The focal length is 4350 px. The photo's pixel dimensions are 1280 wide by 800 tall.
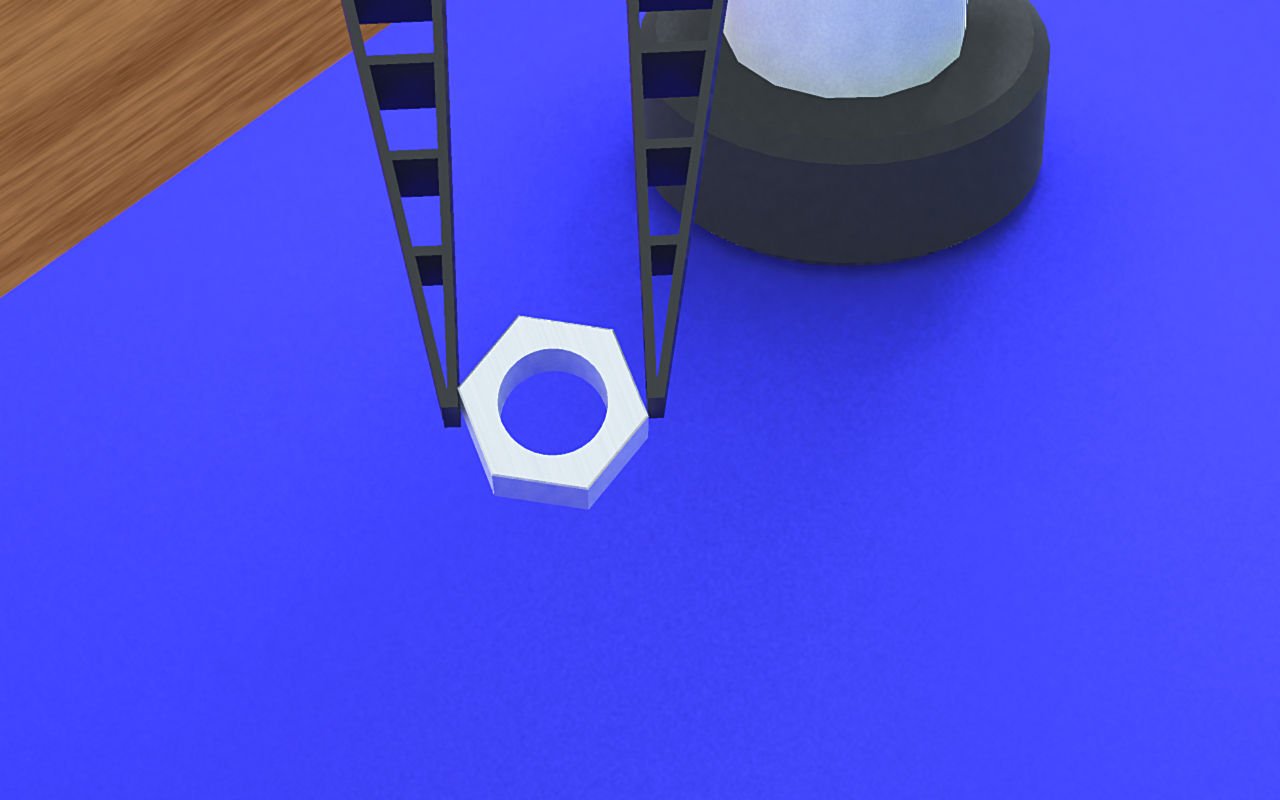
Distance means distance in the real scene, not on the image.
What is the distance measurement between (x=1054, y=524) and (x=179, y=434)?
0.187m

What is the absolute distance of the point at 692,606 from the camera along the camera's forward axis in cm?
88.8

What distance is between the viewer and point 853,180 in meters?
0.957

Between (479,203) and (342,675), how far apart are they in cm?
16.1

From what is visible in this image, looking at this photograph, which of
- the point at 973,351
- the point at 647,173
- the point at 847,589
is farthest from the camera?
the point at 973,351

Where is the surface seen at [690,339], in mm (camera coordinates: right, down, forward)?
(11, -13, 956)

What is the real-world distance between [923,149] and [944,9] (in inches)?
1.29

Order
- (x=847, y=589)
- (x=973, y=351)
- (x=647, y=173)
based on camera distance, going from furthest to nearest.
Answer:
(x=973, y=351), (x=847, y=589), (x=647, y=173)

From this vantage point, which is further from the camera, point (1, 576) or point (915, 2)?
point (915, 2)

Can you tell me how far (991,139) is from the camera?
965 mm

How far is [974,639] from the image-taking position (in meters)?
0.880

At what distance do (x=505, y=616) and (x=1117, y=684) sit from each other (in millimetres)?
125

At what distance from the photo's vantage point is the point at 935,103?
0.965 metres

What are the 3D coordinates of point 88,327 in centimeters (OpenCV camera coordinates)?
(-12.2, -1.6, 95.9)

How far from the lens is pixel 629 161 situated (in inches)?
39.67

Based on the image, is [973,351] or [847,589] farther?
[973,351]

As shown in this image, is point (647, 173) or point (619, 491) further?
point (619, 491)

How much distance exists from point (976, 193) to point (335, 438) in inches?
6.15

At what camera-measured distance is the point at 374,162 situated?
3.304 ft

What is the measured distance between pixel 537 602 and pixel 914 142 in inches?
5.68

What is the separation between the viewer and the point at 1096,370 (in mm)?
948

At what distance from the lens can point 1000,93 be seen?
3.177ft

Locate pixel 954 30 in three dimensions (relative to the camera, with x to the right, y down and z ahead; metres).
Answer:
(0.070, -0.083, 0.972)
